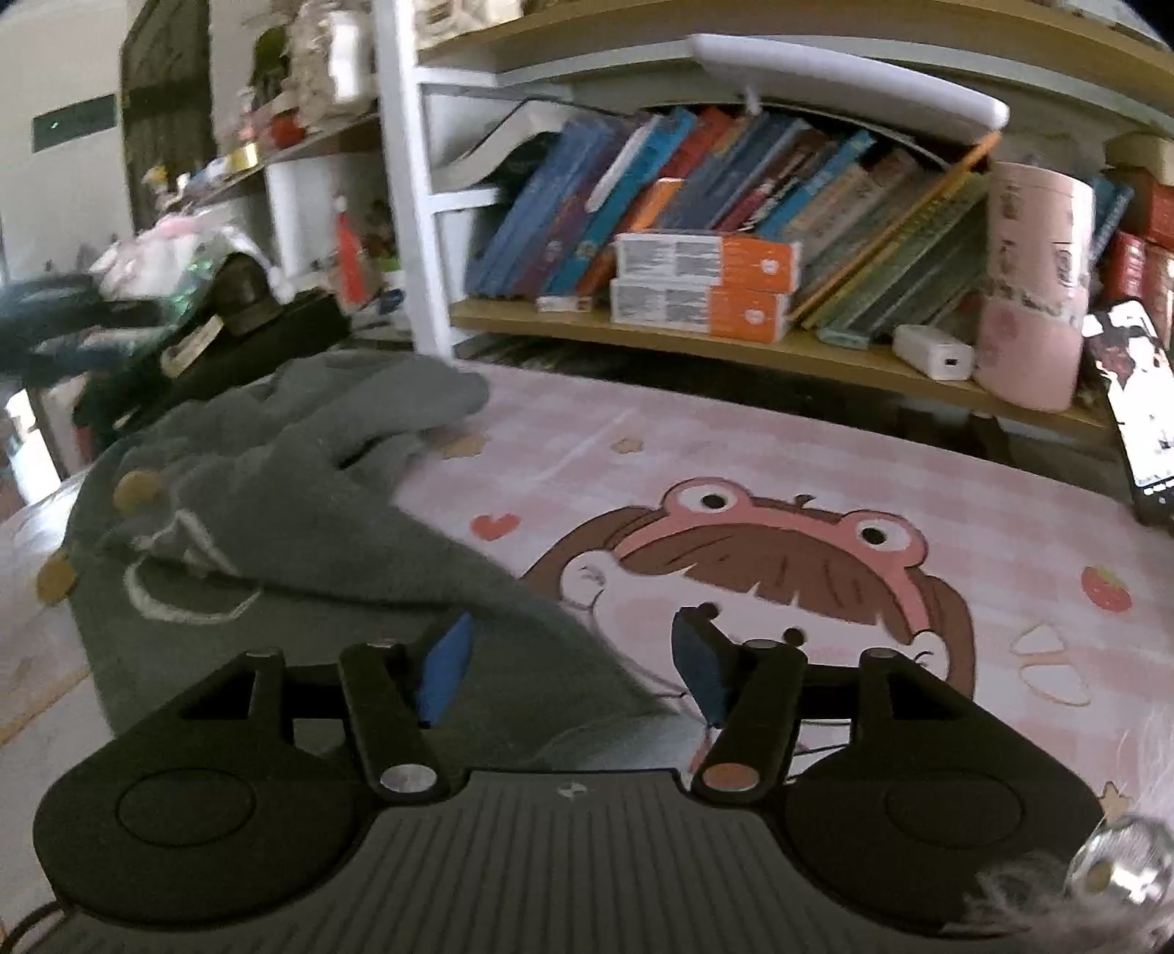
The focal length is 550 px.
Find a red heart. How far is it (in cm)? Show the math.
Location: (491, 528)
Opposite edges: (471, 529), (518, 525)
Apparent size = sqrt((518 - 471)**2 + (529 - 525)**2) = 47 px
True size ~ 2.4 cm
Depth = focal length * true size / apparent size = 550 * 2.4 / 47 = 28.1 cm
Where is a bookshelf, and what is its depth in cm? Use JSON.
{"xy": [800, 352], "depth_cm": 37.7}
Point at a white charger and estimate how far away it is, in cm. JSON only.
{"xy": [935, 352], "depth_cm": 31.0}
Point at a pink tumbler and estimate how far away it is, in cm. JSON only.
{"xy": [1021, 329], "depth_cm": 25.3}
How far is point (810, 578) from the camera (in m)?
0.223
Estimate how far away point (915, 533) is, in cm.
24.1
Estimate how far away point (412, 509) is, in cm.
29.8
